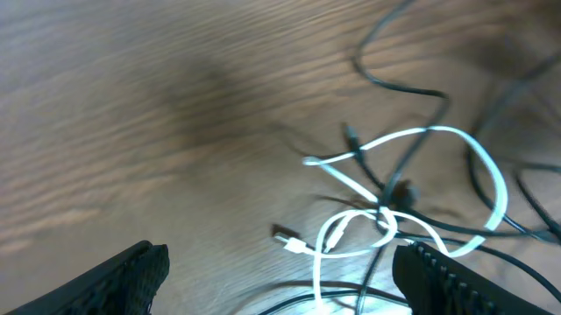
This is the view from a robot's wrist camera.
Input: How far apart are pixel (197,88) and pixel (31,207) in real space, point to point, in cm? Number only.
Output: 18.3
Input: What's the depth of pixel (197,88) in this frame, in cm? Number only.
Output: 27.4
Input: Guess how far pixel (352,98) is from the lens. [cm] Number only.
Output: 27.6
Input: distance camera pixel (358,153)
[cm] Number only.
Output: 26.7
